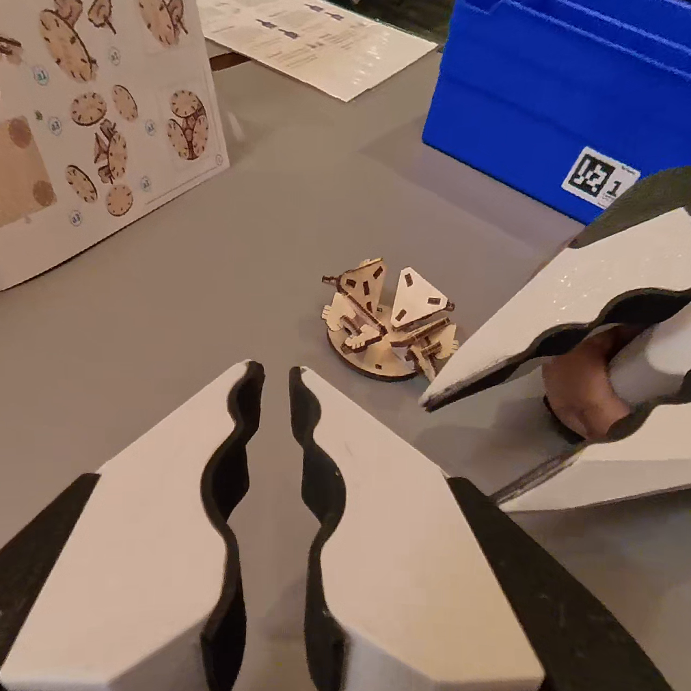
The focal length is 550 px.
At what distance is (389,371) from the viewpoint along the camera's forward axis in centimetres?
26.9

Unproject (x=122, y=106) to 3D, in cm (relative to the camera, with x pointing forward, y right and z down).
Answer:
(29.3, -11.7, -11.8)

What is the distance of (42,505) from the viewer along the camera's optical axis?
178mm

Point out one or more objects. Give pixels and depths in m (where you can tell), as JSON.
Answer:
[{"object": "blue bin", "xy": [659, 78], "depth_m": 0.375}, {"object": "loose paper sheet", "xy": [310, 35], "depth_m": 0.591}, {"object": "small wooden assembly", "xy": [389, 326]}, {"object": "grey table", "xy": [126, 340], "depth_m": 0.245}]

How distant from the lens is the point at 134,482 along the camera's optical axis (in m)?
0.088

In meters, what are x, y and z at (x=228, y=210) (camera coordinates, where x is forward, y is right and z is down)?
(0.343, -0.074, -0.076)

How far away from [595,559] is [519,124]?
31.3cm

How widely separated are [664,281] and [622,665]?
0.132 meters

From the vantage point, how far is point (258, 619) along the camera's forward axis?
17.1 cm

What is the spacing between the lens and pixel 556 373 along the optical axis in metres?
0.236

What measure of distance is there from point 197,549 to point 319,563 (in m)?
0.018

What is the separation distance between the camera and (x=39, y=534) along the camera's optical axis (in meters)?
0.075

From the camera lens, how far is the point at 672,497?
10.45 inches

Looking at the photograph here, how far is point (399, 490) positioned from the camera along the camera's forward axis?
0.092 metres
